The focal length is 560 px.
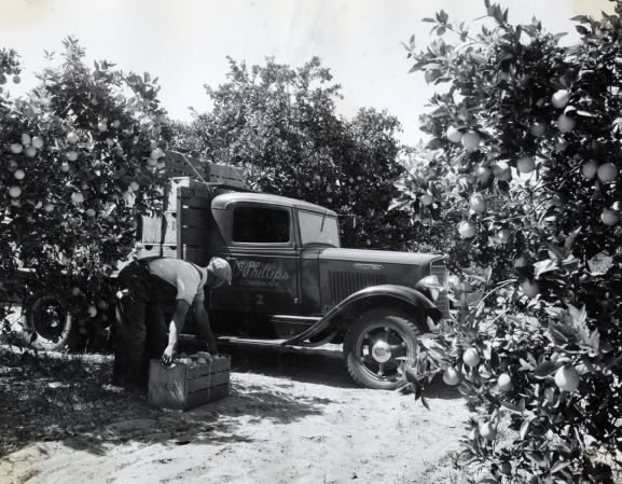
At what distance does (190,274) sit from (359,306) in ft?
6.13

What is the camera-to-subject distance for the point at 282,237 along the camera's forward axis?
6323mm

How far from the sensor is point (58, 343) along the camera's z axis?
21.0 feet

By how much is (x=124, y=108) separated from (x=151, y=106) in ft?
0.75

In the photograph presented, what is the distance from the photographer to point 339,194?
36.9ft

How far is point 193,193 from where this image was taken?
6334 millimetres

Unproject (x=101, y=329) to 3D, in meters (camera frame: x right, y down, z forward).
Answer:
(-2.12, 0.89, 5.66)

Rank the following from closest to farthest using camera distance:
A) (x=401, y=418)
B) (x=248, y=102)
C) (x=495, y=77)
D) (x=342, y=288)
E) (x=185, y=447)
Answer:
(x=495, y=77) → (x=185, y=447) → (x=401, y=418) → (x=342, y=288) → (x=248, y=102)

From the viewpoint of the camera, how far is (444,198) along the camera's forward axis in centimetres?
250

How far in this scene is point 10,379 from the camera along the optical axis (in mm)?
4971

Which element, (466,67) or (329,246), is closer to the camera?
(466,67)

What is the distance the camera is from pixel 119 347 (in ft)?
15.8

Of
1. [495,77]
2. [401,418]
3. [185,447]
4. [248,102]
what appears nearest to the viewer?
[495,77]

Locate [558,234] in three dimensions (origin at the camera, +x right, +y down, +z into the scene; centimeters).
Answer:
(95, -3, 215)

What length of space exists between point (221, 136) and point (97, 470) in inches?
434

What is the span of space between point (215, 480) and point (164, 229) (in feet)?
12.4

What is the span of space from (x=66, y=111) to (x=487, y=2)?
12.6ft

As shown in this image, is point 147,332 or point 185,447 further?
point 147,332

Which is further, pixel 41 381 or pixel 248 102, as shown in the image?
pixel 248 102

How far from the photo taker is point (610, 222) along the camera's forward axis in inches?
77.7

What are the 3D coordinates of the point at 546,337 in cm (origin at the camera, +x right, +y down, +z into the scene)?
(88, 36, 211)

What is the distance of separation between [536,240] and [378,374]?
3.47 meters

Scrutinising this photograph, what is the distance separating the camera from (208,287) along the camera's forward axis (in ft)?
20.8
